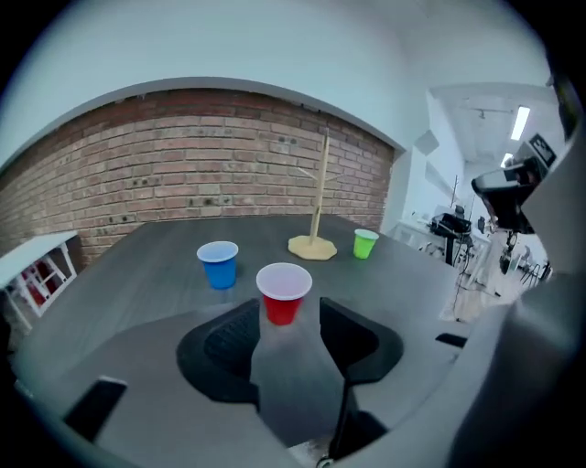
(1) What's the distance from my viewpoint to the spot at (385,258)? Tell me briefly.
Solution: The z-distance from the camera to the spot at (385,258) is 16.6 in.
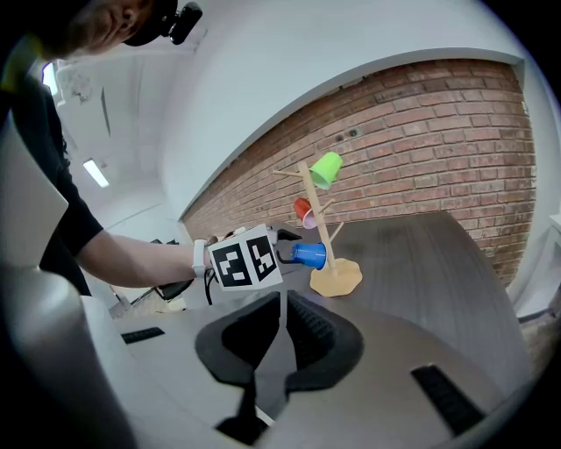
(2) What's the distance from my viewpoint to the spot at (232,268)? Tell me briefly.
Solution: The z-distance from the camera to the spot at (232,268) is 5.9 in.
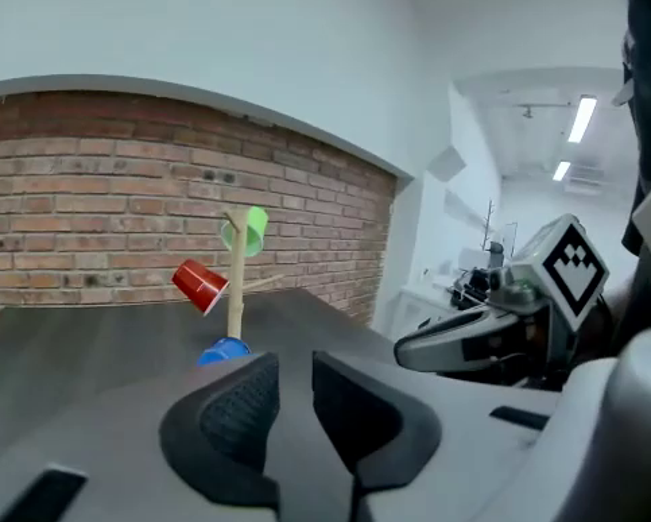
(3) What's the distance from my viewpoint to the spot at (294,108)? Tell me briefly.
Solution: The z-distance from the camera to the spot at (294,108) is 23.7 in.
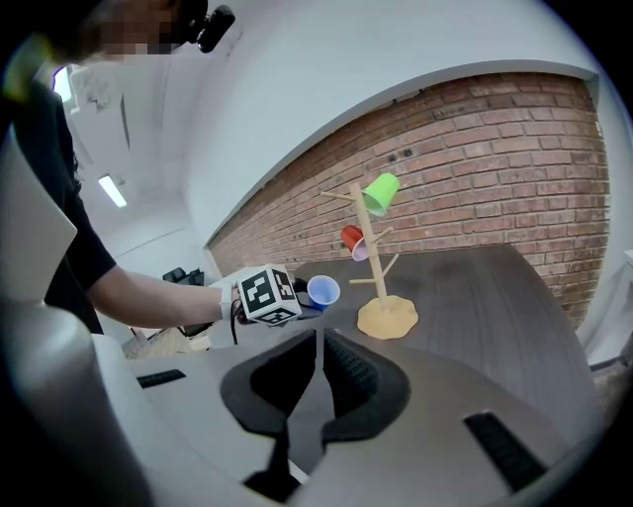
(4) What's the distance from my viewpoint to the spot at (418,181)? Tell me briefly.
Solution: The z-distance from the camera to the spot at (418,181) is 21.0 in.
